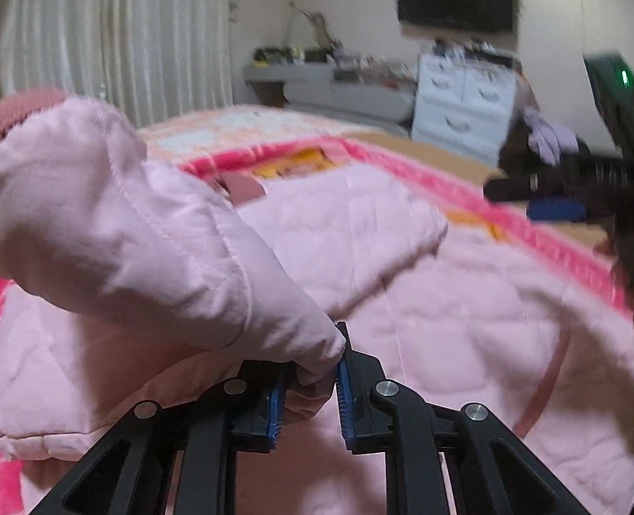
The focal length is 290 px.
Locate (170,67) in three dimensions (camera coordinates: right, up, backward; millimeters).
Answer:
(-1255, 1659, -1917)

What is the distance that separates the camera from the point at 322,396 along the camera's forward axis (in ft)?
0.310

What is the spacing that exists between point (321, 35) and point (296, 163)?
7.495 ft

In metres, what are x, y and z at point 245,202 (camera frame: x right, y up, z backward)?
(-0.096, 0.075, -0.382)

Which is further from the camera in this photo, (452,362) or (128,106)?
(128,106)

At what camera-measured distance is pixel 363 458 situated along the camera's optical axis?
140 millimetres

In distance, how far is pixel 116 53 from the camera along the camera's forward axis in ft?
4.892

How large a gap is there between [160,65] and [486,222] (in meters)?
2.665

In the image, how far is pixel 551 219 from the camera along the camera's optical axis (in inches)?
7.83

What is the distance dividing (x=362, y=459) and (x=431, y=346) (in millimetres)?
104

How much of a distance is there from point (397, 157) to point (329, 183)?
34.0cm

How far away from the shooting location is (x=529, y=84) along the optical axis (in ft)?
3.528

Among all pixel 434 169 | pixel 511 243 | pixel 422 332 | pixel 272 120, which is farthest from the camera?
pixel 272 120

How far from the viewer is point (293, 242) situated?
0.276 m

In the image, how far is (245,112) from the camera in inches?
50.10

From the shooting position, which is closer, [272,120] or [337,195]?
[337,195]

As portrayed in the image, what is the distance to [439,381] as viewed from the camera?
18.1 cm

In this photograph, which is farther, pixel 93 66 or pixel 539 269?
pixel 93 66

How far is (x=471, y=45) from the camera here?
3.730ft

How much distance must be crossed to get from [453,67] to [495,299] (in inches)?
56.96

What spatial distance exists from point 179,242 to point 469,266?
30.0 cm

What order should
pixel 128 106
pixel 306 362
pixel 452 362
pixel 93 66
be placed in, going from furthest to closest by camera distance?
pixel 128 106 → pixel 93 66 → pixel 452 362 → pixel 306 362

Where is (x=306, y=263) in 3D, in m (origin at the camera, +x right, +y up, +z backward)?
(-0.009, -0.005, -0.252)
